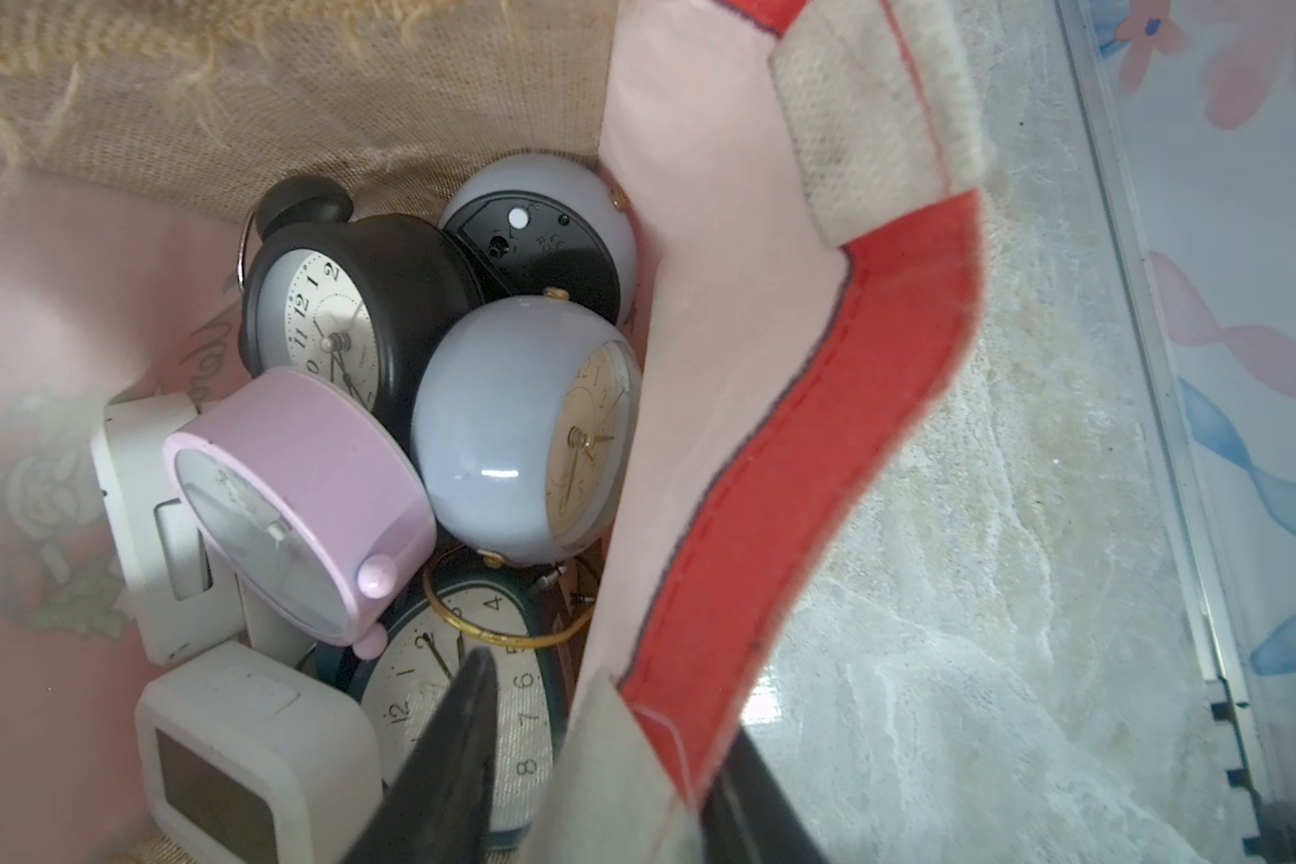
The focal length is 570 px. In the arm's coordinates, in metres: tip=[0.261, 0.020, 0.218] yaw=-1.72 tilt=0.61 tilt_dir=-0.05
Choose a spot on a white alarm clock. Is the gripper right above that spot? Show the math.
White alarm clock: pixel (226, 753)
Spot straight below the gripper: (605, 681)
Error right in the picture ≈ -0.119 m
Error up in the picture ≈ -0.050 m
Picture right, in the arm's axes = (cos(yaw), sin(yaw)) = (cos(-1.72), sin(-1.72)) = (-0.149, -0.989)
Picture up, in the arm's axes = (-sin(yaw), cos(yaw)) = (0.989, -0.149)
Move = error right × picture right + error up × picture up = -0.119 × (-0.149, -0.989) + (-0.050) × (0.989, -0.149) = (-0.032, 0.125) m
New position = tip + move = (0.261, 0.020) + (-0.032, 0.125) = (0.229, 0.145) m
Length of the move = √((-0.032)² + 0.125²) = 0.129 m
Lined up (within 0.02 m)? 0.129 ≥ 0.02, so no
